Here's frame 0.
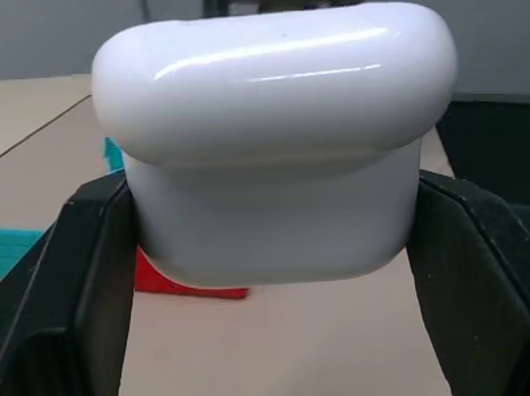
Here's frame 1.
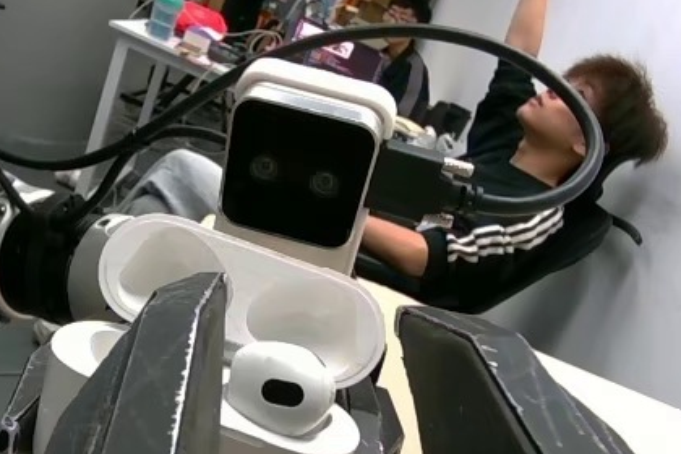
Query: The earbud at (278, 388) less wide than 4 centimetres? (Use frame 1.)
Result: yes
